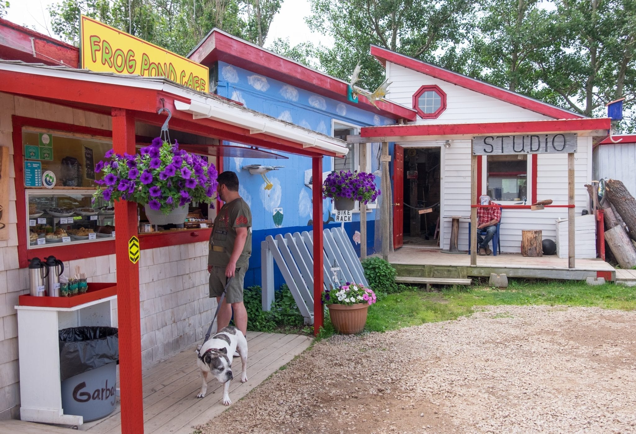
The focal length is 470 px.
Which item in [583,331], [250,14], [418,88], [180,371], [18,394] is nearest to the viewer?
[18,394]

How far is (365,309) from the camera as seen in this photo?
18.0ft

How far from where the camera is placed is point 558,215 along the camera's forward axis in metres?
9.74

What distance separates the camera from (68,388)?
10.7 ft

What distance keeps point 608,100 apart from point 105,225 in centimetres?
2033

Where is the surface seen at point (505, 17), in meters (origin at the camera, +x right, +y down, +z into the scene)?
(7.36, -7.81, 18.61)

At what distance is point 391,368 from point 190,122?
2907 mm

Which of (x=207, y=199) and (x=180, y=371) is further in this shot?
(x=180, y=371)

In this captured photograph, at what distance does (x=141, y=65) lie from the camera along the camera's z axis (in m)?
4.61

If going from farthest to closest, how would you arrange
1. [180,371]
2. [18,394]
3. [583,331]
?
[583,331] → [180,371] → [18,394]

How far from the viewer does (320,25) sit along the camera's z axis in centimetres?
2167

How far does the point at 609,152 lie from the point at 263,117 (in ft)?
39.8

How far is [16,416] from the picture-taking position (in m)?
3.28

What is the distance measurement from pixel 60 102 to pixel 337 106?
212 inches

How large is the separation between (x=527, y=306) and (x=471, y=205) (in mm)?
1877

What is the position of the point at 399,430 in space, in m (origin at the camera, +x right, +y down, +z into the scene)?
(0.56, 1.48, 3.29)

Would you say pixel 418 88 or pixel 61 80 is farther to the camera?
pixel 418 88

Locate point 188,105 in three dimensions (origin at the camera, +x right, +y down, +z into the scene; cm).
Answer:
(-76, -66, 279)

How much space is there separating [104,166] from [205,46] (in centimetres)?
340

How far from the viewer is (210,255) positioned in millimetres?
4523

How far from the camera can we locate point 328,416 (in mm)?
3496

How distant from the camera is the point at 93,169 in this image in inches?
162
